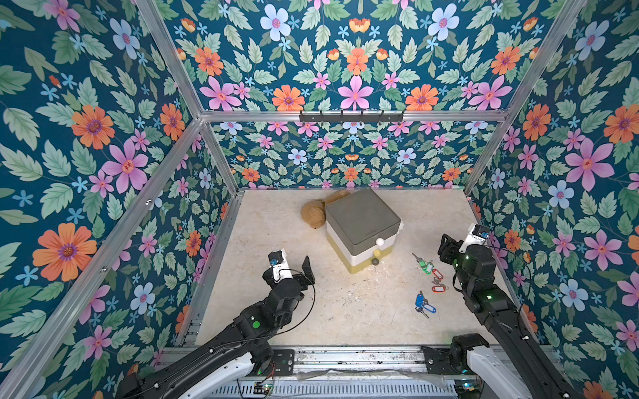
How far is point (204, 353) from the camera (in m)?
0.493
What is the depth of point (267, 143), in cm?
106.9
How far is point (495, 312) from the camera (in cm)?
53.3
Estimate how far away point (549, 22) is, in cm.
73.8
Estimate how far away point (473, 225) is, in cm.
68.4
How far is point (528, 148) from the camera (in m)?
0.876
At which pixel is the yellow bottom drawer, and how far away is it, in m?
(356, 269), 0.934 m
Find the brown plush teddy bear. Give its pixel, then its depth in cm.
(313, 211), 99.3 cm
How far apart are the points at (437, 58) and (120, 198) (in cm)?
102.7
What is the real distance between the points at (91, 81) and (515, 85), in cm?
126.0
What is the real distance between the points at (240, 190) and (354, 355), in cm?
92.9
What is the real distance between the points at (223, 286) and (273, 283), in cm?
34.4
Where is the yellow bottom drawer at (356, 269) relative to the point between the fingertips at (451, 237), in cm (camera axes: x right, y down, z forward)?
-29.9, 13.7, 14.0
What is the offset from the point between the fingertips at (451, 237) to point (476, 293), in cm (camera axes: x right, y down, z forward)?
-3.8, 10.8, -21.4
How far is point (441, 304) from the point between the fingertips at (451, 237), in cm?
26.0
